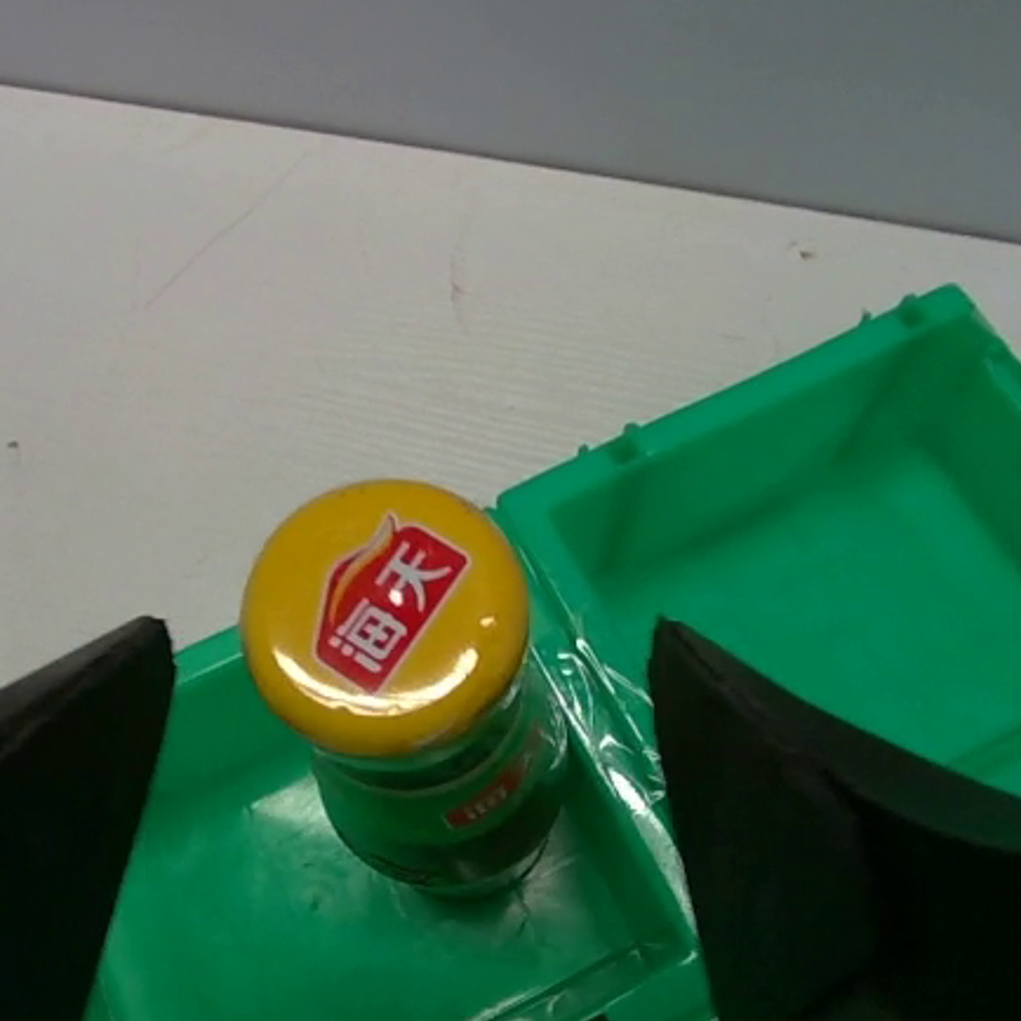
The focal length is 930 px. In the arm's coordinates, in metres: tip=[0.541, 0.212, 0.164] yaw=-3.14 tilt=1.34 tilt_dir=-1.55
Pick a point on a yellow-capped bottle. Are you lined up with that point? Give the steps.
Yellow-capped bottle: pixel (389, 610)
Spot straight below the gripper: (408, 643)
Error right in the image ≈ 0.003 m
Error up in the image ≈ -0.013 m, after correcting for the viewing angle (in raw pixels, the point is above the landing spot)
Image right, in the arm's axes = (cos(yaw), sin(yaw)) = (cos(-3.14), sin(-3.14)) = (-1.000, -0.002)
Image up, in the arm's axes = (-sin(yaw), cos(yaw)) = (0.002, -1.000)
Move = error right × image right + error up × image up = 0.003 × (-1.000, -0.002) + (-0.013) × (0.002, -1.000) = (-0.003, 0.013) m
New position = tip + move = (0.541, 0.212) + (-0.003, 0.013) = (0.538, 0.225) m
Distance to move = √((-0.003)² + 0.013²) = 0.013 m
Lined up (within 0.02 m)? 0.013 < 0.02, so yes
